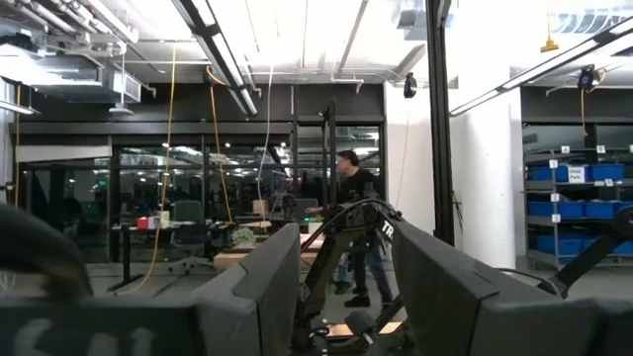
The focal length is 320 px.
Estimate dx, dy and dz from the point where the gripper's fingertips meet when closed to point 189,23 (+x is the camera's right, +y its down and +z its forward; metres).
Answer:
(-0.900, -1.109, 2.078)

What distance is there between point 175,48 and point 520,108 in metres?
5.123

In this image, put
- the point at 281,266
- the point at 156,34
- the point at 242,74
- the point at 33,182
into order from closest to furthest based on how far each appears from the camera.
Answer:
the point at 281,266 → the point at 242,74 → the point at 156,34 → the point at 33,182

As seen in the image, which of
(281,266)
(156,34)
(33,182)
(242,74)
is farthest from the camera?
(33,182)

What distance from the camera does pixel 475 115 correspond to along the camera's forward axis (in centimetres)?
429.6

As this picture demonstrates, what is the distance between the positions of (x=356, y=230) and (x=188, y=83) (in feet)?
17.318

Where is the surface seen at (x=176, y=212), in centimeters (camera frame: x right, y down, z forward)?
(-197.8, 42.7, 444.4)

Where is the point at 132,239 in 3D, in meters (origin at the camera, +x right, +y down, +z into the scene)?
(-2.551, 0.798, 4.347)

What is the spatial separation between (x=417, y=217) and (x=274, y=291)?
5024 millimetres

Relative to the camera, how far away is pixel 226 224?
4392 mm

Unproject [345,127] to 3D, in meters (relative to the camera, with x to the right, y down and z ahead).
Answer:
(0.465, -0.937, 5.530)

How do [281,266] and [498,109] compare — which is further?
[498,109]

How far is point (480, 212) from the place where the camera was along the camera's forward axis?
415.0 centimetres

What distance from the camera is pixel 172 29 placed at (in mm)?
3765

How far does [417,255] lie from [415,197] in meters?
5.012

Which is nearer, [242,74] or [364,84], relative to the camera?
[242,74]

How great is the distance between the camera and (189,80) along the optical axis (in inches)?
198.71

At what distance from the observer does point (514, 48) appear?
3648 mm

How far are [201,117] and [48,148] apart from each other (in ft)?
7.222

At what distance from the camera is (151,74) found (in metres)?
4.821

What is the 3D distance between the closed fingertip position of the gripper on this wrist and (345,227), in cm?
54.5

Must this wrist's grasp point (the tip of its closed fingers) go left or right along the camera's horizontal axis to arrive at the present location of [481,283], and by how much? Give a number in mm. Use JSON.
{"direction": "right", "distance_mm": 22}

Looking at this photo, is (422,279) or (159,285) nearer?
(422,279)

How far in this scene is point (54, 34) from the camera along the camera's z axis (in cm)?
336.6

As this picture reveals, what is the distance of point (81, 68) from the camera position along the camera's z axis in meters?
3.878

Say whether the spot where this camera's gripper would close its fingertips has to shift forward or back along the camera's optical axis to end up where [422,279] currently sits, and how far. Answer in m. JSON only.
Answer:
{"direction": "back", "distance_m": 0.030}

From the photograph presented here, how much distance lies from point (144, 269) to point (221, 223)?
4.131ft
